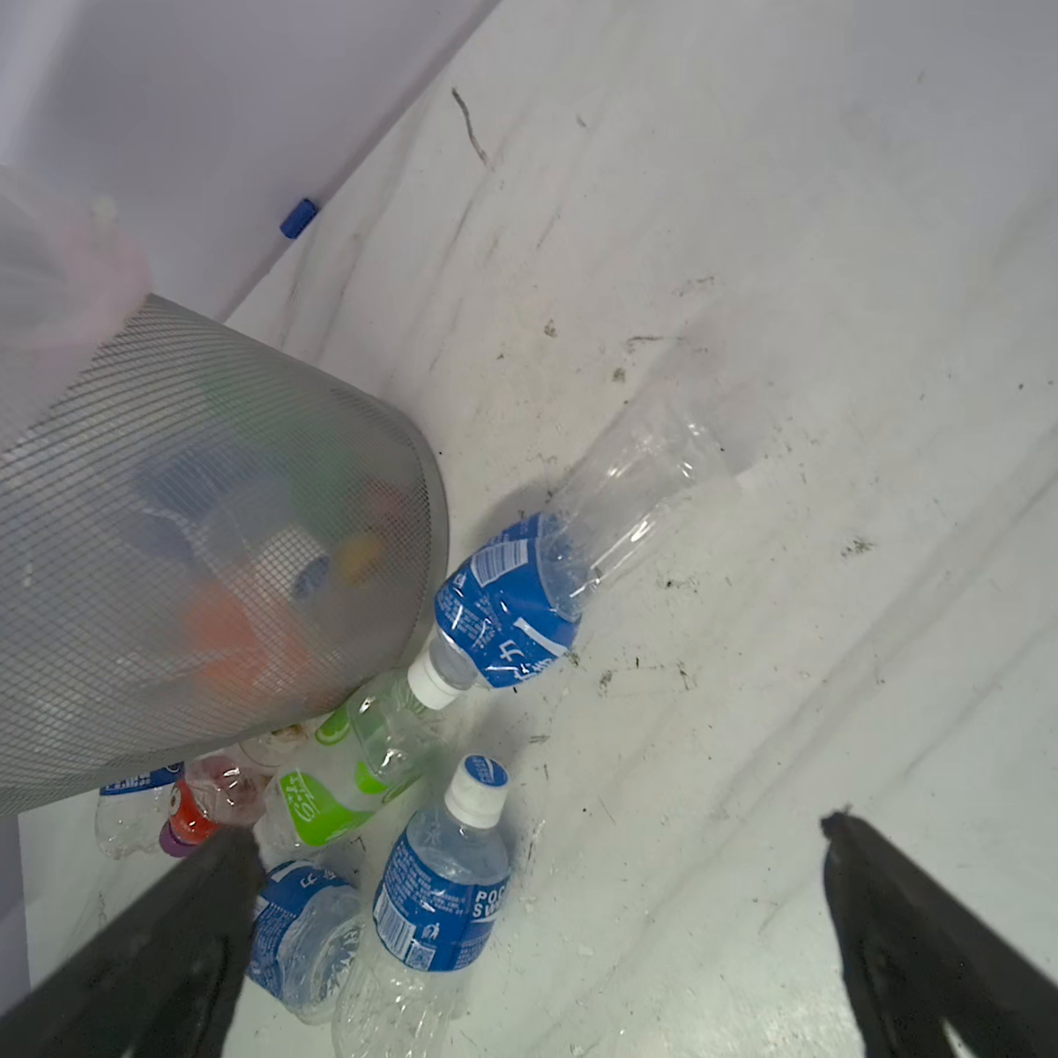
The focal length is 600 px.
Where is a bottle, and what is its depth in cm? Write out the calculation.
Location: (445, 875)
Edge pixels: (377, 894), (489, 934)
Size in the image = sqrt((489 - 377)^2 + (934 - 894)^2) = 119 px
Actual size: about 6.1 cm
Distance from the camera = focal length * actual size / size in the image = 600 * 6.1 / 119 = 30.8 cm
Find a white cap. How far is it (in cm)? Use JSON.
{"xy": [474, 799], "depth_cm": 30.9}
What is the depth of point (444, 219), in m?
0.42
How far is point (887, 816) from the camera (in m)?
0.25
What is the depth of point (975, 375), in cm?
24.6
